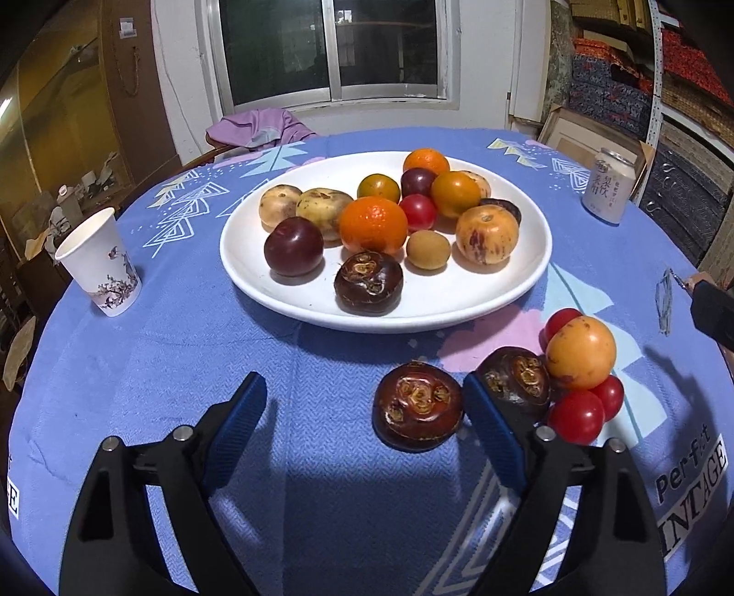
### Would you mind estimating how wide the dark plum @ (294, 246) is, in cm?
The span of the dark plum @ (294, 246) from edge to edge is 3.9 cm.

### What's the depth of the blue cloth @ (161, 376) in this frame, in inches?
The camera sees the blue cloth @ (161, 376) at a depth of 5.8 in.

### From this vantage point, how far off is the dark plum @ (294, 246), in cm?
The dark plum @ (294, 246) has a depth from the camera of 16.6 cm.

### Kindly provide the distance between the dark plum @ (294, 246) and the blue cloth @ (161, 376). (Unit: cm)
The distance of the dark plum @ (294, 246) from the blue cloth @ (161, 376) is about 12.4 cm.

